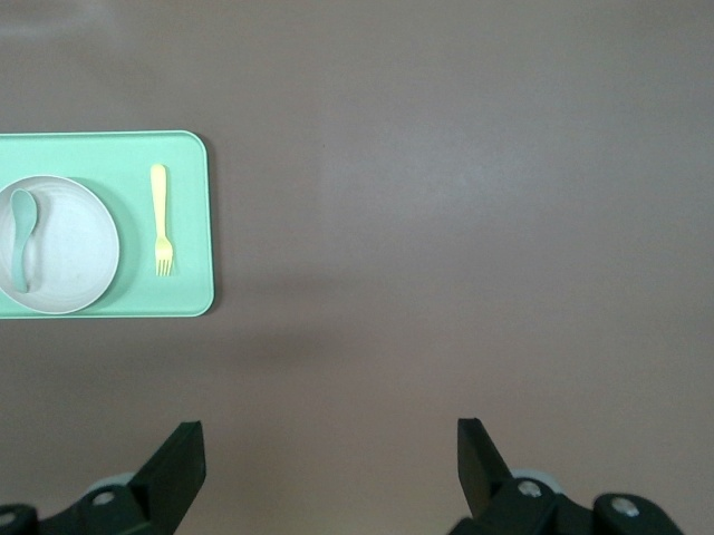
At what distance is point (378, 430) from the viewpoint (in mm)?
651

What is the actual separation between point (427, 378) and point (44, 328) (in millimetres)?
581

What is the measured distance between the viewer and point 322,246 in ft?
2.040

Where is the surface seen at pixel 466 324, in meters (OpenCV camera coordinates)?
(0.156, 0.081, 0.630)

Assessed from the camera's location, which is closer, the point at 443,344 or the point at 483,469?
the point at 483,469

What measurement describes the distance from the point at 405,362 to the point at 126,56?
589 millimetres

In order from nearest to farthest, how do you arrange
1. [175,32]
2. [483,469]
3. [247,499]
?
[483,469] < [175,32] < [247,499]

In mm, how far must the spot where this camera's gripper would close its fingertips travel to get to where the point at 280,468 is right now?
567

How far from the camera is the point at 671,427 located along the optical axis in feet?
2.105

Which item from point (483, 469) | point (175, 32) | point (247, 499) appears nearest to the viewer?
point (483, 469)

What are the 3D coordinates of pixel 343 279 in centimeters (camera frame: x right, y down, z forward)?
(-2.4, 1.4, 62.6)

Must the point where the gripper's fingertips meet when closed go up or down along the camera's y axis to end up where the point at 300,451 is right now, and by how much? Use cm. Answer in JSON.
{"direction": "down", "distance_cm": 22.0}

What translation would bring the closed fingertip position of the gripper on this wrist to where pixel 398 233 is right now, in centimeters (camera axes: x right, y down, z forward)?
(6.7, -11.1, 45.4)

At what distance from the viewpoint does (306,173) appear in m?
0.611

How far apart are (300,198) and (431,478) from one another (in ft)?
1.528

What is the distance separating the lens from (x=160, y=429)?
0.658 metres

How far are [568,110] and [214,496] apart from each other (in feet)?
2.546

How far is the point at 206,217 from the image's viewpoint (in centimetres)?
61.9

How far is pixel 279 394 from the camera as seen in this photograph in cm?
64.8

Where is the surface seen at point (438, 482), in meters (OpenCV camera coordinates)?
(0.122, 0.327, 0.659)

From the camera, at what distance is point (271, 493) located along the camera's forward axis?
666 millimetres

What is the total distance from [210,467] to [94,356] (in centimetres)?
24.5

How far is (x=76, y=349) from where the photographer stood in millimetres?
647

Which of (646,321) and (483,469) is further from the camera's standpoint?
(646,321)

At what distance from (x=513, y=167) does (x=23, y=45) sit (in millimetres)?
705

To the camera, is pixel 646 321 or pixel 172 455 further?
pixel 646 321

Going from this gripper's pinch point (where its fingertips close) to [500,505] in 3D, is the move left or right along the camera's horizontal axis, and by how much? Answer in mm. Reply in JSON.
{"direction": "right", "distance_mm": 43}
